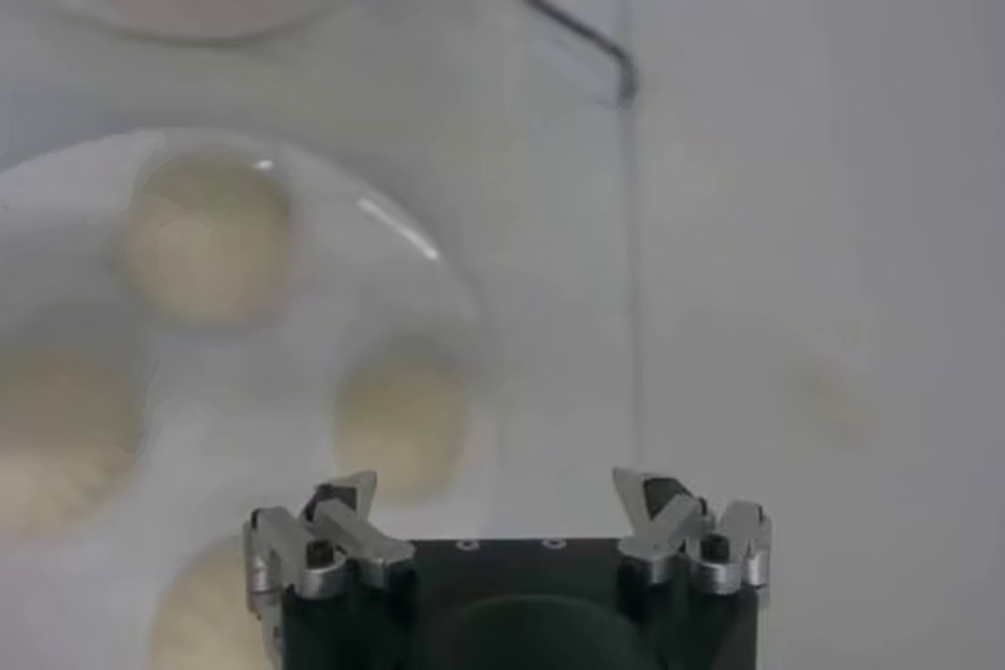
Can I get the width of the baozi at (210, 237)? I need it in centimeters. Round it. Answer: 9 cm
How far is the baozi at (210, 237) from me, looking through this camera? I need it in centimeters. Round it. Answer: 34 cm
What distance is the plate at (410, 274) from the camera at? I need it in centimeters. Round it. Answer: 42 cm
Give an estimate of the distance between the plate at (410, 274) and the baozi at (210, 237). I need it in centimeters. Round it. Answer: 13 cm
